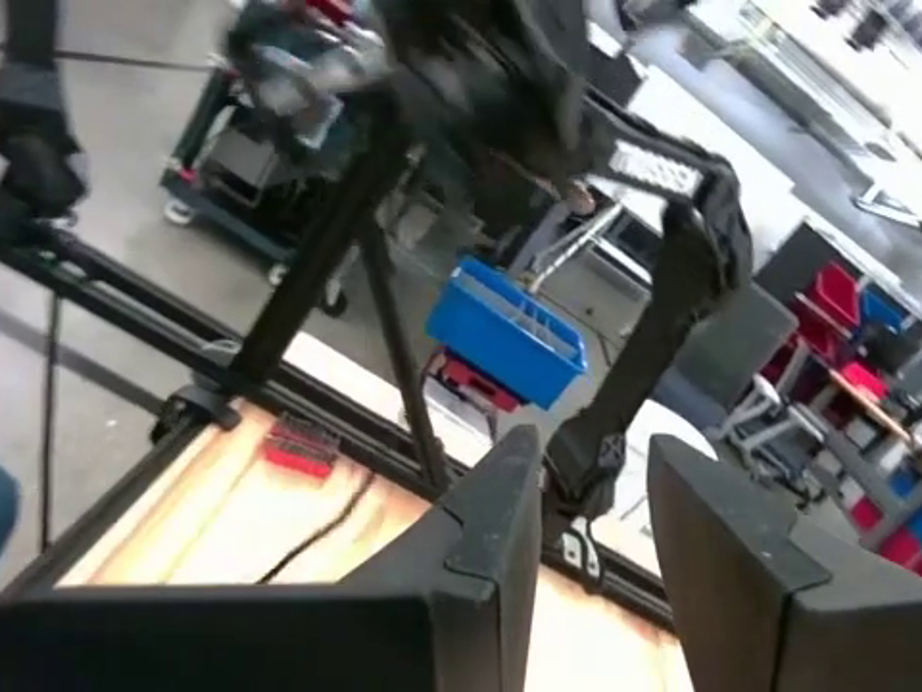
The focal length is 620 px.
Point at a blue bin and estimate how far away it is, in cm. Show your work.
Location: (500, 329)
Endpoints: (443, 289), (572, 380)
Apparent size = sqrt((572 - 443)^2 + (380 - 289)^2) = 158 px
Physical size ≈ 52.4 cm
Distance = focal length * physical size / apparent size = 620 * 52.4 / 158 = 205.6 cm
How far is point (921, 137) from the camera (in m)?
4.427
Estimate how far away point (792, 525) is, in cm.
7.1
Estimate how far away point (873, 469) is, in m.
3.581
